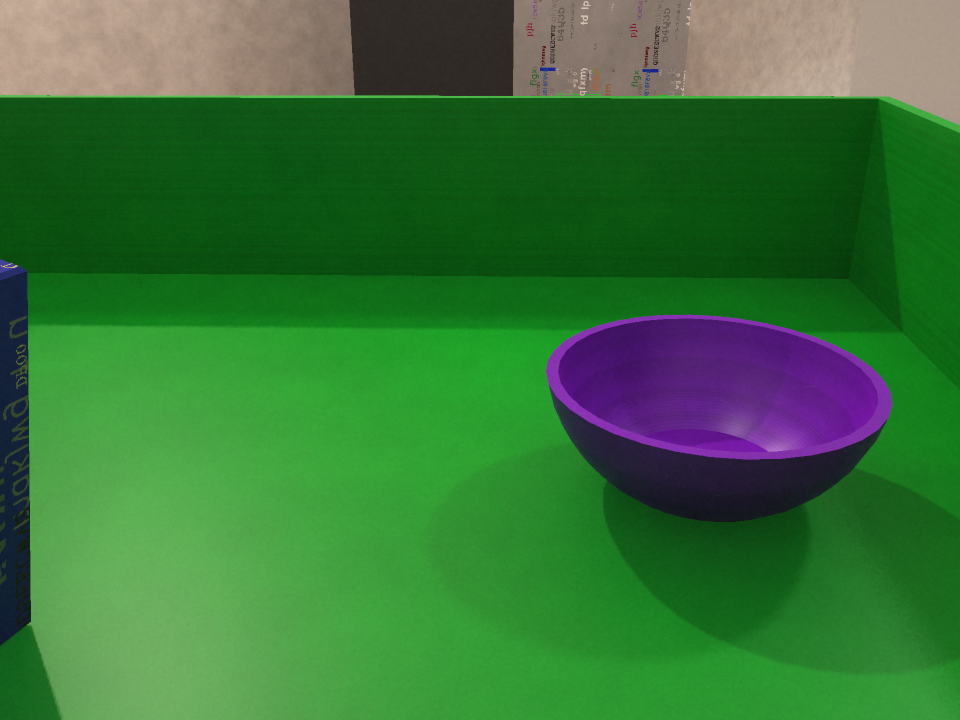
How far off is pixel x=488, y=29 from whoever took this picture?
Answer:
Maybe 275.9 cm.
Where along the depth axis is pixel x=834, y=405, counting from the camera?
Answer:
Depth: 23.6 cm.
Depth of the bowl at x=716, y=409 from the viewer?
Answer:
I'd say 25.8 cm.
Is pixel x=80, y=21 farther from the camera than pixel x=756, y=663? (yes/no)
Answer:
Yes.
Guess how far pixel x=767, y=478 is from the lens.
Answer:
About 19.3 cm from the camera.
